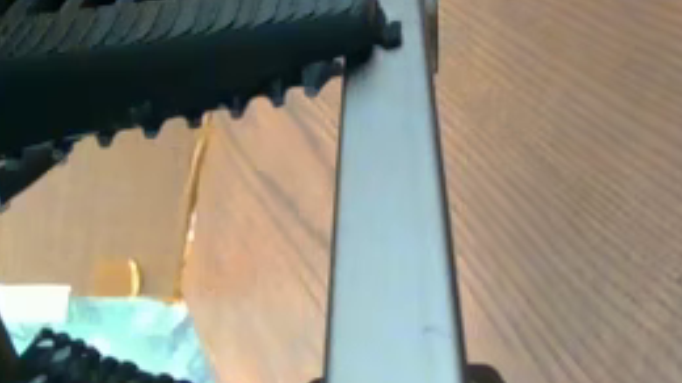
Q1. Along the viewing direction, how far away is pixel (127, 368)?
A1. Approximately 153 millimetres.

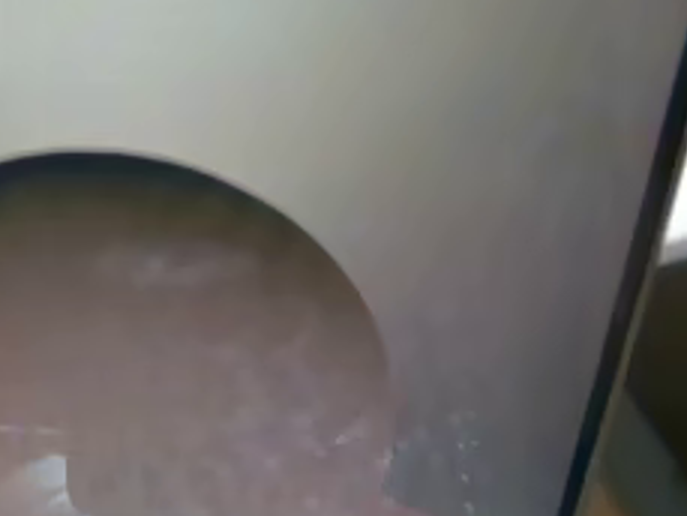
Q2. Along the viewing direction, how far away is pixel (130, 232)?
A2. Approximately 71 millimetres.

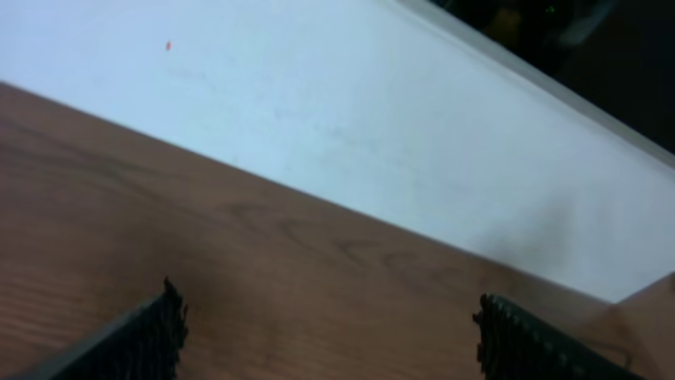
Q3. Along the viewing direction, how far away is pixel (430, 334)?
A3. Approximately 572 millimetres.

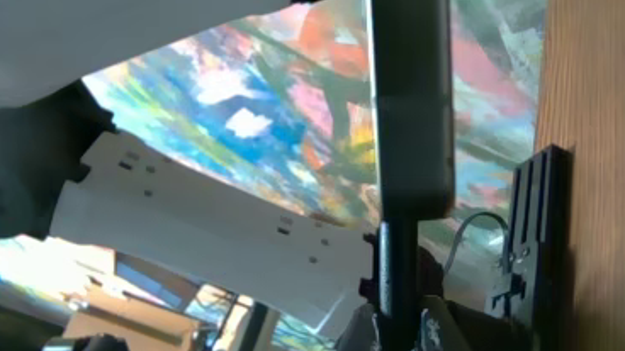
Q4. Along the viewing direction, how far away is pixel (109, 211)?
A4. Approximately 336 millimetres.

